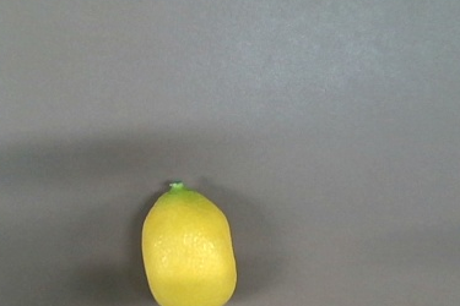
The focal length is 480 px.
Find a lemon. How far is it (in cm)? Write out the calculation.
Location: (185, 235)
Opposite edges: (144, 259), (231, 243)
Size in pixels = sqrt((231 - 144)**2 + (259 - 243)**2) = 88 px
True size ~ 5.6 cm
Depth = focal length * true size / size in pixels = 480 * 5.6 / 88 = 30.5 cm
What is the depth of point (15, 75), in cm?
31.5
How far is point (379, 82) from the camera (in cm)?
31.7
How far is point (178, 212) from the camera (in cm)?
29.9
